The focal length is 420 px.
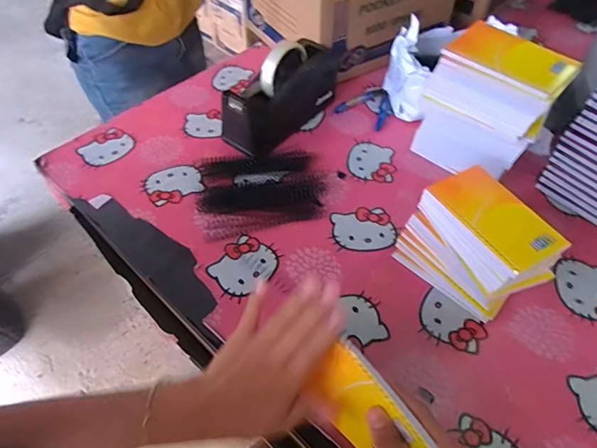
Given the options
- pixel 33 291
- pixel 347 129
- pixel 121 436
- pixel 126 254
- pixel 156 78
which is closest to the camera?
pixel 121 436

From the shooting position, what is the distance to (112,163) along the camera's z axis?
0.637 metres

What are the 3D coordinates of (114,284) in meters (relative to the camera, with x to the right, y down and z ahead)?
(-0.672, 0.221, 1.526)

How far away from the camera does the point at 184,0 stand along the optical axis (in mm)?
878

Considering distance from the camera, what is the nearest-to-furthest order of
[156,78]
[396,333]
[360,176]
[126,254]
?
[396,333] < [126,254] < [360,176] < [156,78]

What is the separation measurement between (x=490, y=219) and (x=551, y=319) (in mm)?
147

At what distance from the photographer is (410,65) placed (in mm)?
631

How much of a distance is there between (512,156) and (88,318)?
55.54 inches

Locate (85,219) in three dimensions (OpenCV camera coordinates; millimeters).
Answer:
(-292, -6, 574)

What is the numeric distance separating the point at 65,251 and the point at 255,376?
1.511 m

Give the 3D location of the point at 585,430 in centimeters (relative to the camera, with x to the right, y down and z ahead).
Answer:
(27.7, 20.0, 40.5)

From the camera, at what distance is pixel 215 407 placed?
1.193 feet

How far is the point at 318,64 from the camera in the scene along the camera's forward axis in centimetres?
66.0

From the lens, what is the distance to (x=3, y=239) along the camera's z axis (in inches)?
65.51

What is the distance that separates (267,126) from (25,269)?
1.357m

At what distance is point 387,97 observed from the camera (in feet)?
2.413

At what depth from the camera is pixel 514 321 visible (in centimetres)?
47.2

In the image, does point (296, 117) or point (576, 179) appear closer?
point (576, 179)

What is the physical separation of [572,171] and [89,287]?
152.1 centimetres

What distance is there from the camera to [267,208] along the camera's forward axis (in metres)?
0.570

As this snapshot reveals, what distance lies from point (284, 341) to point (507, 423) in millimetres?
237

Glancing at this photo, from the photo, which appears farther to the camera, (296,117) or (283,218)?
(296,117)
